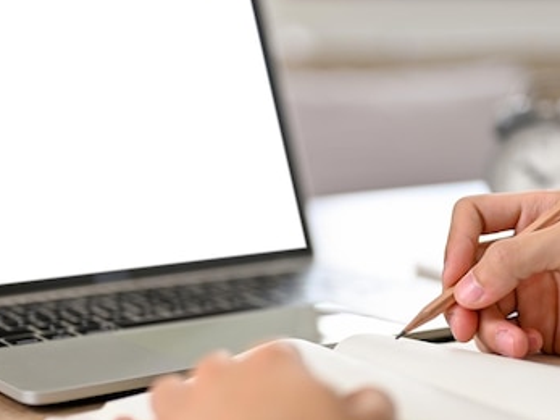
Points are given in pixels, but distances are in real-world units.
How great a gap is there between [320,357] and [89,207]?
0.41 meters

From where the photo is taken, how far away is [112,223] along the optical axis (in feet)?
3.67

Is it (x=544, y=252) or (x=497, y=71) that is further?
(x=497, y=71)

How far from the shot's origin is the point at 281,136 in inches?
48.2

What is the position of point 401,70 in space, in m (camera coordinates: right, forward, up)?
(0.28, 3.03, 0.32)

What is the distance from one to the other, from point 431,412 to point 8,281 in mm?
494

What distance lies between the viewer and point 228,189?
1176 mm

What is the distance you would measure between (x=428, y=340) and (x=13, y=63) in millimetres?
435

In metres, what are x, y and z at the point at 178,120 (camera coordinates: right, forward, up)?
(-0.09, 1.18, 0.08)

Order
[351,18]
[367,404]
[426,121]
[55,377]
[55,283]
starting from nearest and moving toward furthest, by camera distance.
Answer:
1. [367,404]
2. [55,377]
3. [55,283]
4. [426,121]
5. [351,18]

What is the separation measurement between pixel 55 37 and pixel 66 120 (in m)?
0.07

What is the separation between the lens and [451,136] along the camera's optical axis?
274 cm

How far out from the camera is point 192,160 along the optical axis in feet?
3.86

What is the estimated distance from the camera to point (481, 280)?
81cm

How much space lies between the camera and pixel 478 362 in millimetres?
782

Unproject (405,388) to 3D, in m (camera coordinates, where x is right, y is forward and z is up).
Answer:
(0.07, 0.70, -0.09)

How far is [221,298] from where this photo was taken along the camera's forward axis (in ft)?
3.43

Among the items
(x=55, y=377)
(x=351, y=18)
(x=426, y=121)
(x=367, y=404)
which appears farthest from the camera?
(x=351, y=18)

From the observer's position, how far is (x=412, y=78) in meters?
2.92

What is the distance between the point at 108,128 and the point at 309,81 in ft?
5.54

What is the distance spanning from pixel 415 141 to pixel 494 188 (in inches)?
41.2

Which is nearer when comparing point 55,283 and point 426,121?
point 55,283

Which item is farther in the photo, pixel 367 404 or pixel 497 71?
pixel 497 71
